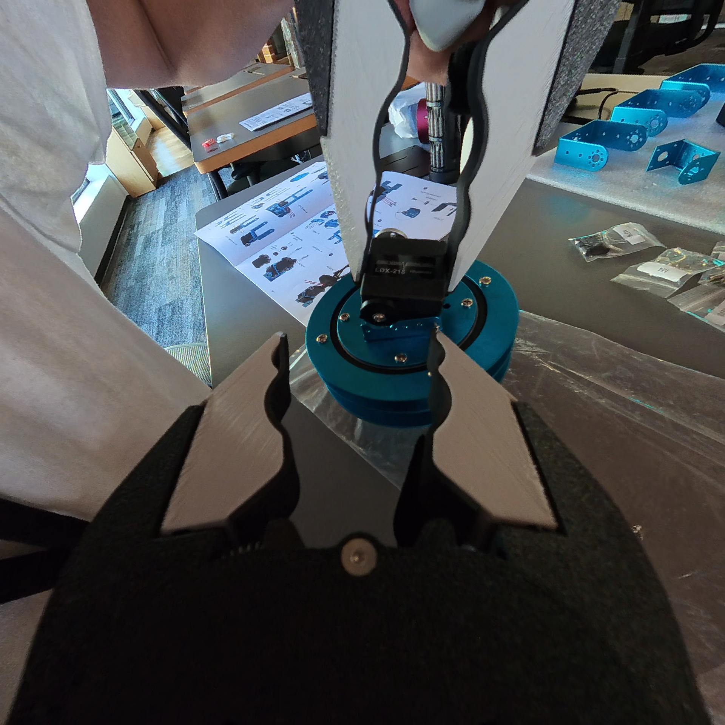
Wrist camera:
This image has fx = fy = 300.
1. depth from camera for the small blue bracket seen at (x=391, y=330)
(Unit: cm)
about 16.1 centimetres
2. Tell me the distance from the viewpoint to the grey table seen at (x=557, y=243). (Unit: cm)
about 29.2 centimetres
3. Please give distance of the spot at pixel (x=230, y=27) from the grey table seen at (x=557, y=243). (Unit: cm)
about 30.6 centimetres
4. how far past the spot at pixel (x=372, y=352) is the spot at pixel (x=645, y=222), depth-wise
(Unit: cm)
about 11.8 centimetres
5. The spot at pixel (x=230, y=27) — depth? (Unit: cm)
about 19.6 centimetres
